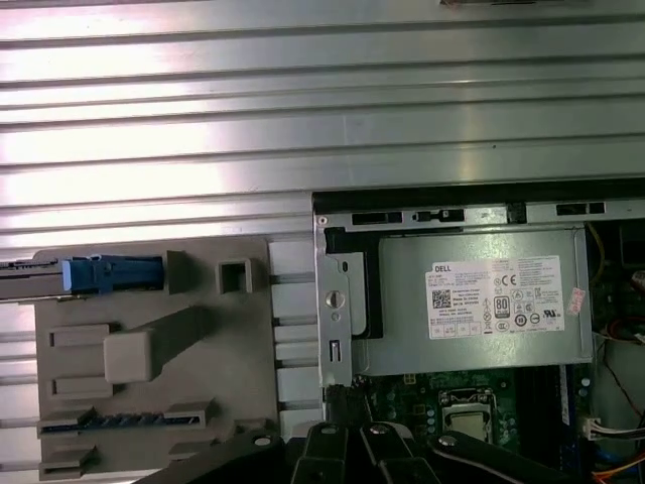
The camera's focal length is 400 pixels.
Of the two, point (x=270, y=37) and point (x=422, y=268), which is closest to the camera?
Answer: point (x=422, y=268)
What is the distance between the camera and point (x=246, y=124) (centimeters)? A rough figure will do.
Answer: 38 cm
What's nearer the camera in this picture, point (x=364, y=197) or point (x=294, y=167)?
Answer: point (x=364, y=197)
Checking: how far is point (x=87, y=436) from my camera right now (centimeters)? A rough figure will do.
Answer: 36 cm
What's the 3D distance point (x=246, y=124) to point (x=294, y=167) (centimeters)? A rough figure will do.
Answer: 6 cm
Report the depth value at point (x=260, y=39). Answer in centimeters. A rough figure will do.
Answer: 38 cm
Distance of point (x=364, y=197) relative to point (x=270, y=37) (centimeters)? A rough figure will do.
Answer: 25 cm
